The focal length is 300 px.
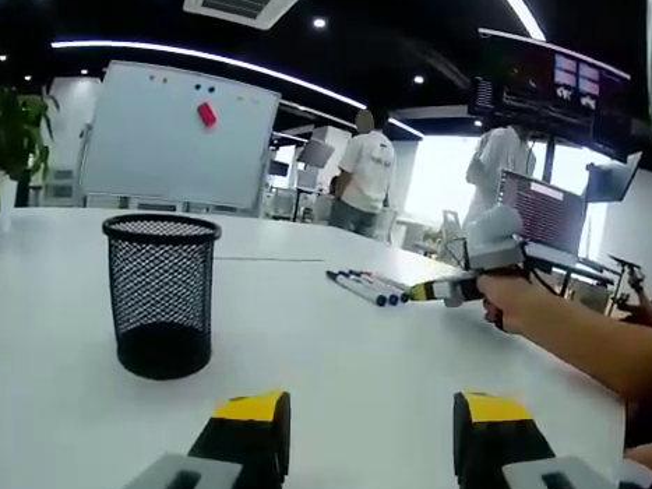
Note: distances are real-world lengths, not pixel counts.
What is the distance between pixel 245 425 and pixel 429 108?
17.851ft

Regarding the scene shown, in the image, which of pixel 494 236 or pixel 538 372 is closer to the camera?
pixel 538 372

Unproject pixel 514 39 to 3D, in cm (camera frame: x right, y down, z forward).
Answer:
(60.7, -73.4, 67.9)

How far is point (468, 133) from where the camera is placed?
4654 millimetres

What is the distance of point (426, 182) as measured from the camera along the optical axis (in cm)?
535.4

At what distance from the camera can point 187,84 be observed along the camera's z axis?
1106 millimetres

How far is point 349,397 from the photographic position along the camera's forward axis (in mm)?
190

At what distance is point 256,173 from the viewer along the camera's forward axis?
1.402 metres

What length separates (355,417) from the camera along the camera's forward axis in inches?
6.64

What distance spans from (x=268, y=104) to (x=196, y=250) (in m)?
1.384

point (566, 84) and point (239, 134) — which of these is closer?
point (566, 84)

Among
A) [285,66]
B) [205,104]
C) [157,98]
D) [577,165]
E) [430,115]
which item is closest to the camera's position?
[157,98]

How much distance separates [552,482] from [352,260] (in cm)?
63.8

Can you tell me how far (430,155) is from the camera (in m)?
5.325

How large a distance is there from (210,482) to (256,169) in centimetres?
144.7

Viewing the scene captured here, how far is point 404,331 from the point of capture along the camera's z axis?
1.046 ft

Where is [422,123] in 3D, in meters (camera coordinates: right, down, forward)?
(1.812, -2.407, 5.241)

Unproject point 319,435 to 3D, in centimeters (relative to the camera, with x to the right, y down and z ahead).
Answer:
(-0.7, 11.1, 14.8)

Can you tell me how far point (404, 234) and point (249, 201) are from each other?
3698 millimetres

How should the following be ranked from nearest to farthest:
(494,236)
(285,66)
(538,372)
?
(538,372), (494,236), (285,66)

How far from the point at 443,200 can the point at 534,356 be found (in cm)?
517.1

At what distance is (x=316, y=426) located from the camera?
0.155 metres

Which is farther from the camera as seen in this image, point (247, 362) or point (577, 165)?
point (577, 165)
